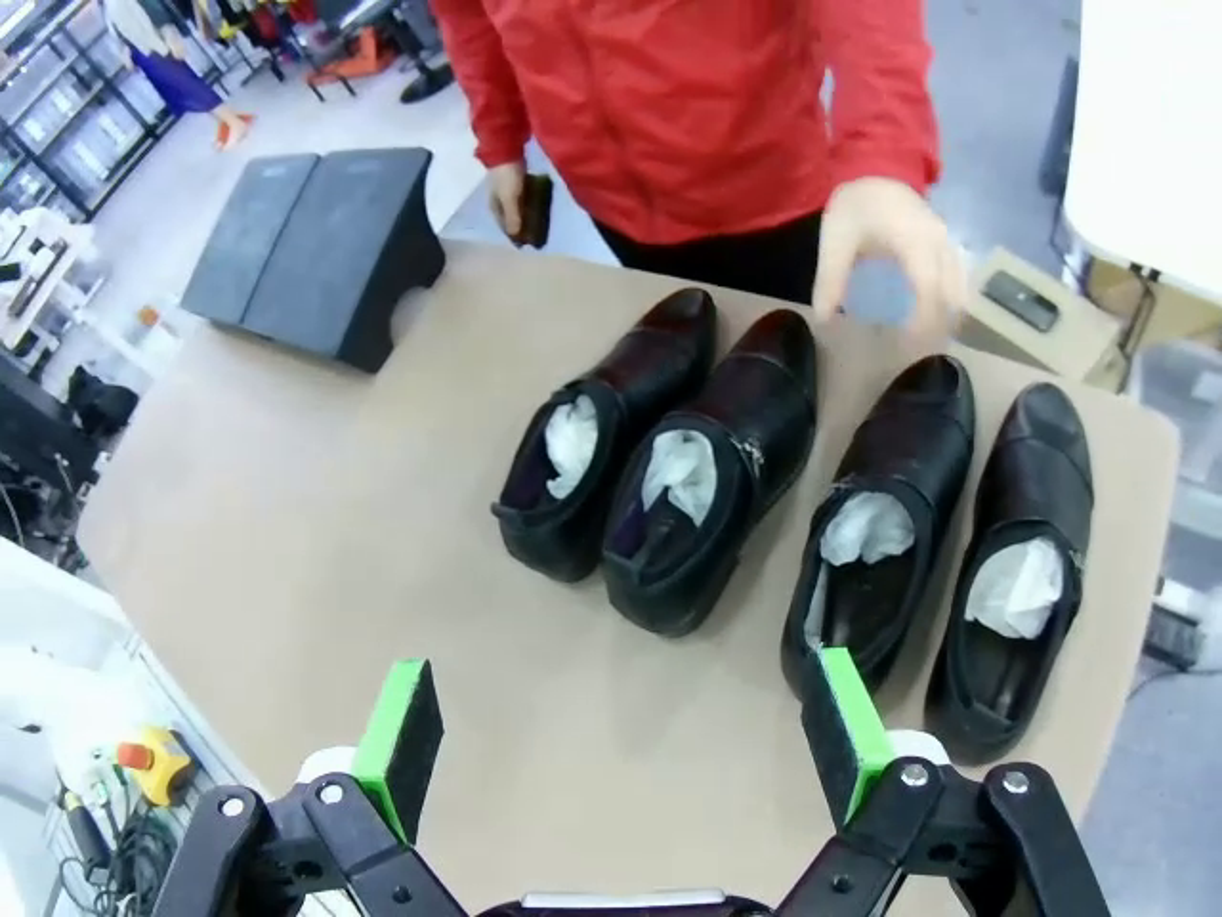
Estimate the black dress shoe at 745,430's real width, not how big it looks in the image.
9.6 centimeters
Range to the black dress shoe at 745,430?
44.2 centimeters
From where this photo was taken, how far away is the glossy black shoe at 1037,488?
37.1 centimeters
